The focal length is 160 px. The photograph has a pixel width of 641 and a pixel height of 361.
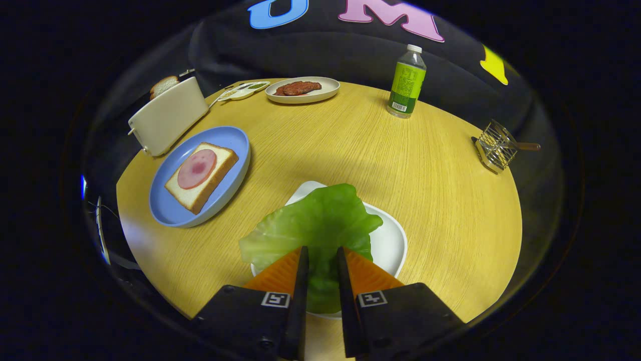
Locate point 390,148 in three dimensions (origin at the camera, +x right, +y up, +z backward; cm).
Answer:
(10.6, 7.1, -24.4)

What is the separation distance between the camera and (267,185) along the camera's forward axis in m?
0.20

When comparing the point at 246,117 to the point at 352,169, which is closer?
the point at 352,169

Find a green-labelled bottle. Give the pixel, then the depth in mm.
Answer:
(406, 82), 225 mm

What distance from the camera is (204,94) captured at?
0.65 m

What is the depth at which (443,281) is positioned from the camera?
4.73 inches

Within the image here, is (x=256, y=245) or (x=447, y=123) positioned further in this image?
(x=447, y=123)

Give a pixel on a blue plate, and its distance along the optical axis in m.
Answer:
[228, 138], 0.243 m

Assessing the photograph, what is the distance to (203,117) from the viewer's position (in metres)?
0.35

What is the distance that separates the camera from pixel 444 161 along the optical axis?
0.754 ft

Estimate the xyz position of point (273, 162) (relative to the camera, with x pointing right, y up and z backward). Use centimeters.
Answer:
(-7.5, 4.2, -22.9)

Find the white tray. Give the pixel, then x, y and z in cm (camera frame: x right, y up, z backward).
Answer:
(388, 240), at (6.6, -6.5, -15.5)

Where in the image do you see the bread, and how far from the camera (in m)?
(215, 176), 0.188 m

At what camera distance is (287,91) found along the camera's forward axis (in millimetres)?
343

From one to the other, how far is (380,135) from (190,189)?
318 mm

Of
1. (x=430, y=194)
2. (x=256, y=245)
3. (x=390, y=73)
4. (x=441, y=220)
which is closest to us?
(x=256, y=245)

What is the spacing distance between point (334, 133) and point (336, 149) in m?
0.05

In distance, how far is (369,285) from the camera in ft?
0.27

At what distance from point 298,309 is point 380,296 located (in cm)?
4.3

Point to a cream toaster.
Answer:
[168,118]

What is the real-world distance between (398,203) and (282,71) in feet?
2.38

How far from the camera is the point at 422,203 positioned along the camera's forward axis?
0.18 m

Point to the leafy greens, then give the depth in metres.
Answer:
(315, 220), 0.156 metres
